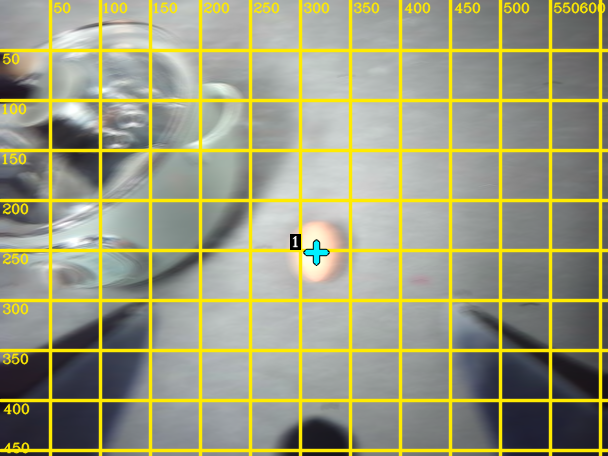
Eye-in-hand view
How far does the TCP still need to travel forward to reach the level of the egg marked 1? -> 24.1cm.
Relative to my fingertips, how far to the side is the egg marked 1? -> Right 0.4cm.
